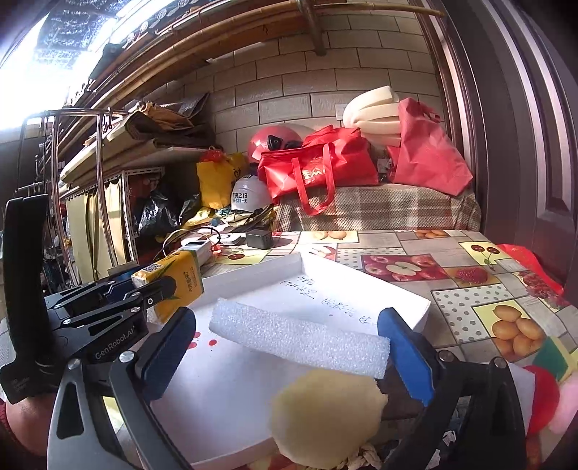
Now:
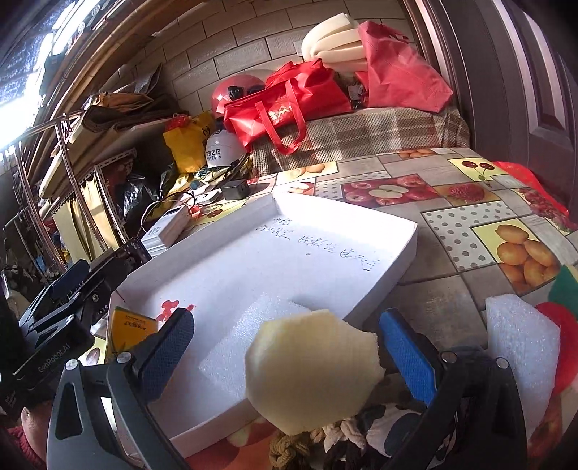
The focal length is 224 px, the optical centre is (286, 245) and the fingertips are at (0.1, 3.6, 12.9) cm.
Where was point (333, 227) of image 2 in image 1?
[354, 294]
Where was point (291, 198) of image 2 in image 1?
[316, 260]
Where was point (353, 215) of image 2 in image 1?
[373, 286]
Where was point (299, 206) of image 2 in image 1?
[323, 270]
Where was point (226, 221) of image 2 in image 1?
[254, 269]
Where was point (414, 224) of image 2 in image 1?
[428, 302]
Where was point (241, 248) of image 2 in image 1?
[266, 297]
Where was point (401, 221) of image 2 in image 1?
[416, 298]
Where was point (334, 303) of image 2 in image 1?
[352, 361]
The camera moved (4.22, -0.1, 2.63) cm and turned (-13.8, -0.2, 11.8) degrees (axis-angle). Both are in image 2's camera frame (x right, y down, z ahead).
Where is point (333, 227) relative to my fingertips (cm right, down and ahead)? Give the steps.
Match in image 1: (354, 294)
Lens distortion: too large to triangulate
Depth by eye: about 28.0 cm
Right of the camera = (x - centre x) * depth / focal length = (333 - 286) * 28.0 / 224 = 5.9 cm
Down from the camera = (y - centre y) * depth / focal length = (227 - 245) * 28.0 / 224 = -2.2 cm
From the fingertips = (right, down, depth) - fingertips = (5.9, -2.2, 28.0) - (0.1, 3.6, 12.9) = (5.8, -5.8, 15.1) cm
If I closed now, would that point be between the fingertips? no
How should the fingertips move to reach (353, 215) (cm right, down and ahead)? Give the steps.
Match in image 1: (373, 286)
Lens distortion: too large to triangulate
Depth by eye: about 24.5 cm
Right of the camera: about 7.7 cm
Down from the camera: about -3.4 cm
From the fingertips = (right, down, depth) - fingertips = (7.7, -3.4, 24.5) - (0.1, 3.6, 12.9) = (7.6, -7.0, 11.6) cm
If I closed now, would that point be between the fingertips? no
